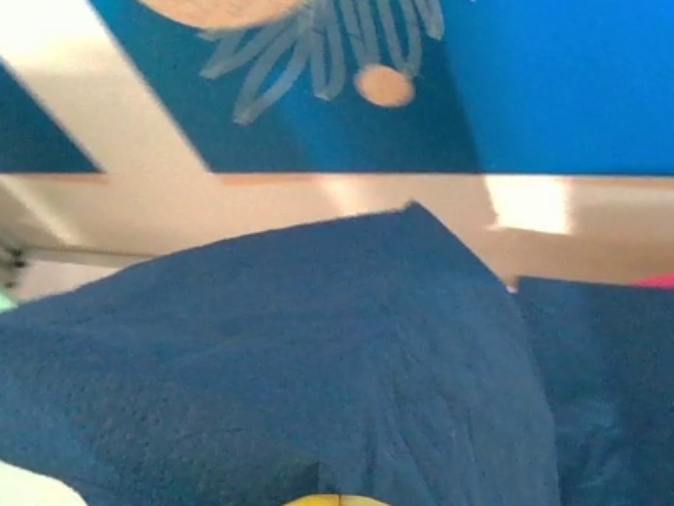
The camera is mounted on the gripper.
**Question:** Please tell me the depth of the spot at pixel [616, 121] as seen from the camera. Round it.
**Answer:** 40 centimeters

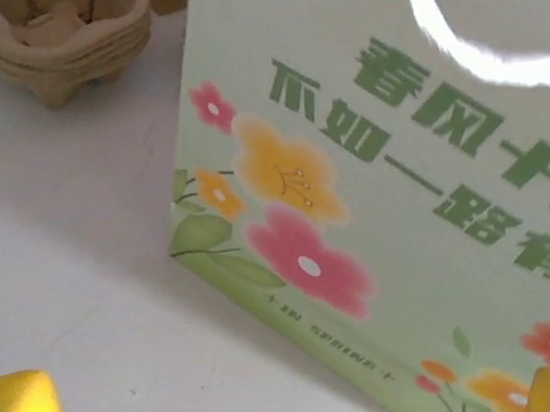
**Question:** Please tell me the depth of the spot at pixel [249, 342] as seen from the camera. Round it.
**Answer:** 34 centimeters

